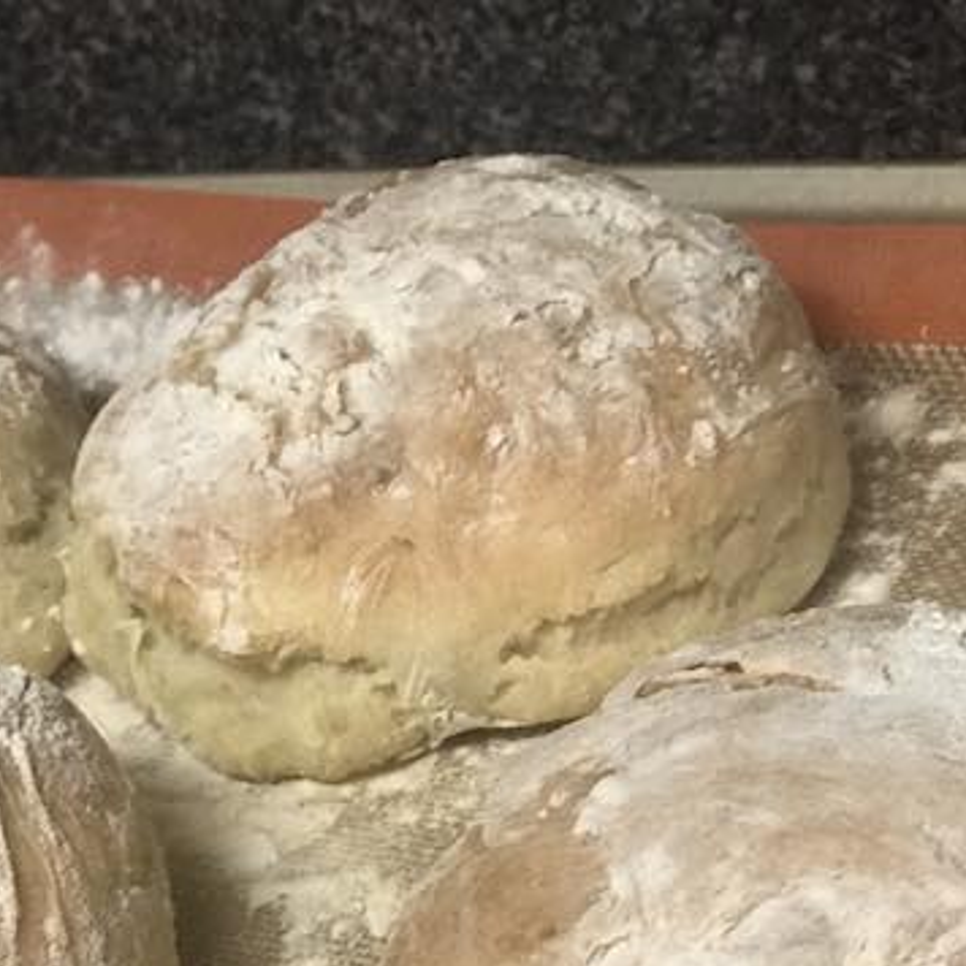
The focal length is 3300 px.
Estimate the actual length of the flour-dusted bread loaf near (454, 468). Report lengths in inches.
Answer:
About 5.5 in.
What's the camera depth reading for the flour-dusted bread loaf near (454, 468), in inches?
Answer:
About 22.7 in.
